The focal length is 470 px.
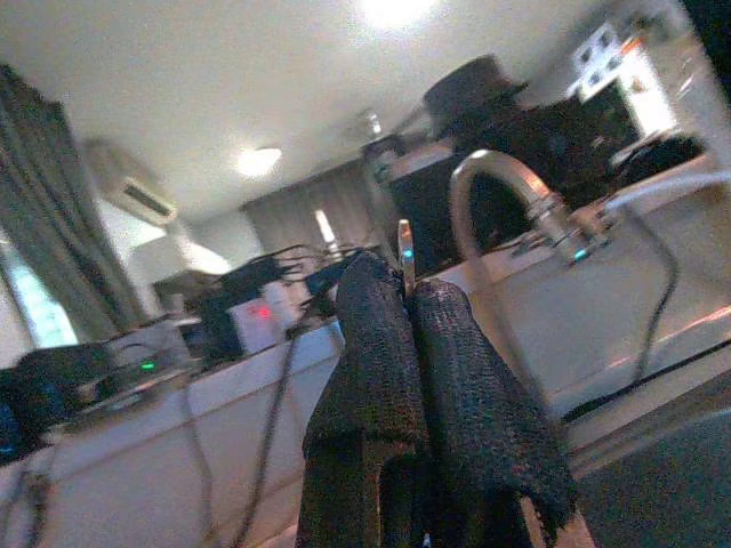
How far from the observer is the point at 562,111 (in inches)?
24.55

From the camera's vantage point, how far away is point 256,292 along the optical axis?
1.850 ft

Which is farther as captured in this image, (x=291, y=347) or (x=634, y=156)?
(x=634, y=156)

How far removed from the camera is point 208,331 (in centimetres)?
56.5

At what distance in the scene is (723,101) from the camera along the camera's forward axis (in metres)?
0.455

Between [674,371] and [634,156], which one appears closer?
[674,371]

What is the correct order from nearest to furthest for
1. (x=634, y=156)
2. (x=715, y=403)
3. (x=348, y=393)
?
(x=348, y=393) < (x=715, y=403) < (x=634, y=156)

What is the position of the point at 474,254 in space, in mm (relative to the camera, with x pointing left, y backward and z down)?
(-115, -500, -23)

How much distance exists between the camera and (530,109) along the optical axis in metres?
0.633

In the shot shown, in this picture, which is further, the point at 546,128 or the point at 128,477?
the point at 546,128

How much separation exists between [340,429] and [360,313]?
0.076 feet

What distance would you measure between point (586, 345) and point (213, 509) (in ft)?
1.516

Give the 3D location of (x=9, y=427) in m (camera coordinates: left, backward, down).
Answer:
(0.413, -0.526, 0.176)

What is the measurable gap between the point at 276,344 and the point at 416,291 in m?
0.471

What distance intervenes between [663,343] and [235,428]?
522mm

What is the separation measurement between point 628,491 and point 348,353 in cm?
49.6

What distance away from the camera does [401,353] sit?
0.069 metres

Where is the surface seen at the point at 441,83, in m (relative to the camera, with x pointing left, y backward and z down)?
(-0.116, -0.723, -0.302)

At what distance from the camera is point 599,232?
1.050 ft

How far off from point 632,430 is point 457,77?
54.3cm

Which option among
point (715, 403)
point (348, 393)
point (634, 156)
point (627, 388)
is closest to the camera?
point (348, 393)

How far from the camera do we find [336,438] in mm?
60

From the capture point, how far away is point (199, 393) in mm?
495
